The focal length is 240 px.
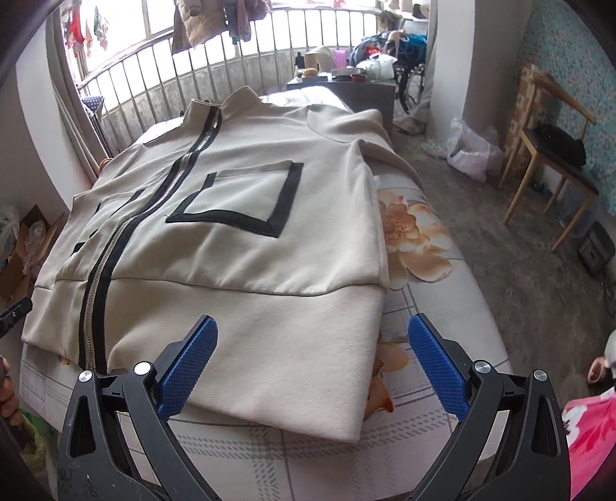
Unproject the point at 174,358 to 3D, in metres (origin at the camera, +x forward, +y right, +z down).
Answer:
(0.071, -0.052, 0.039)

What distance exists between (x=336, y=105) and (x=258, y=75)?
1.921 metres

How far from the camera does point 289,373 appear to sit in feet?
0.366

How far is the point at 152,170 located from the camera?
30.2 cm

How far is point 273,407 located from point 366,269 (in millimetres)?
90

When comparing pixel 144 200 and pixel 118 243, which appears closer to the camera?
pixel 118 243

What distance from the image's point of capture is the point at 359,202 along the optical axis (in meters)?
0.183

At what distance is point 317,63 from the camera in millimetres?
1073

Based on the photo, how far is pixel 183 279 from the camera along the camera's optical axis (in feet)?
0.529

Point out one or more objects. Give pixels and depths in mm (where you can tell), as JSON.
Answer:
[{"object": "cluttered dark cabinet", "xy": [347, 91], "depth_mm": 989}, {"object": "floral-covered table", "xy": [420, 239], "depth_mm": 183}, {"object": "wooden chair", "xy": [554, 162]}, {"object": "white plastic bag", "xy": [472, 154], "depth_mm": 950}]

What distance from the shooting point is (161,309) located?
148 mm

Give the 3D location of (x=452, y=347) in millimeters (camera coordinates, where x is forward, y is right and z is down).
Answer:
(78, 55, 37)

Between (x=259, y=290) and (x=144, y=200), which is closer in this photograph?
(x=259, y=290)

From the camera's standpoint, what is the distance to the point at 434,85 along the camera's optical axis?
109.9 cm

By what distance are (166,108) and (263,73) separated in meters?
0.966

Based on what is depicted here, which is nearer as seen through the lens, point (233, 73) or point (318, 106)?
point (318, 106)

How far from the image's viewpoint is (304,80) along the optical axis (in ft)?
3.329

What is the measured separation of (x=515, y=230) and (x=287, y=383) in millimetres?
1220
